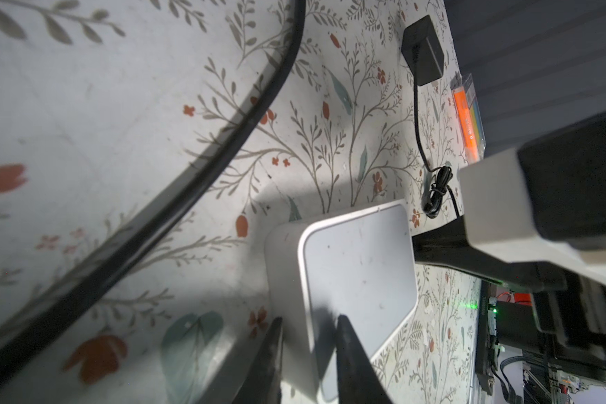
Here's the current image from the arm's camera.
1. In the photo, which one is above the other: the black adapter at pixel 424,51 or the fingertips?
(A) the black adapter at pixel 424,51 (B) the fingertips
A
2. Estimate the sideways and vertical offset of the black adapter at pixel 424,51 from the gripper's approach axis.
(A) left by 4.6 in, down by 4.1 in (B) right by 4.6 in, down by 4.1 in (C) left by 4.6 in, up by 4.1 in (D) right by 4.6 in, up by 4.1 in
D
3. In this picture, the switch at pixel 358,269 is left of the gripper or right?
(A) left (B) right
B
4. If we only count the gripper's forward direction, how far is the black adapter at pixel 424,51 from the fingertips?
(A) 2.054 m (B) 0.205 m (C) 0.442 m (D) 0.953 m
B
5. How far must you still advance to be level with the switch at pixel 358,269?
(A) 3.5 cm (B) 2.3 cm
B
